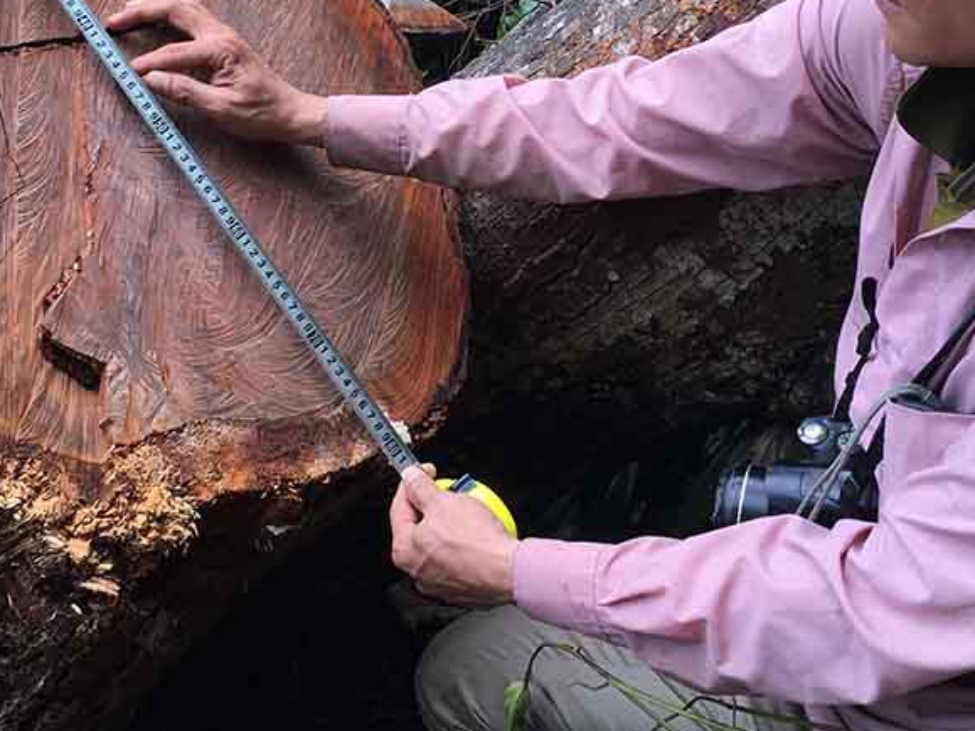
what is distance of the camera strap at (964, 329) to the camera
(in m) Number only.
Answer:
1.31
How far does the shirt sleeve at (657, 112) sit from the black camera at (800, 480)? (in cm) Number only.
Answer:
33
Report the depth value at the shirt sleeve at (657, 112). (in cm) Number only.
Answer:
159
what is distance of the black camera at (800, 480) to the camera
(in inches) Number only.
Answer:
56
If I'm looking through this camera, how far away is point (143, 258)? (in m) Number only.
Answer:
1.50
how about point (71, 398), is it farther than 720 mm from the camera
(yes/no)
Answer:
yes
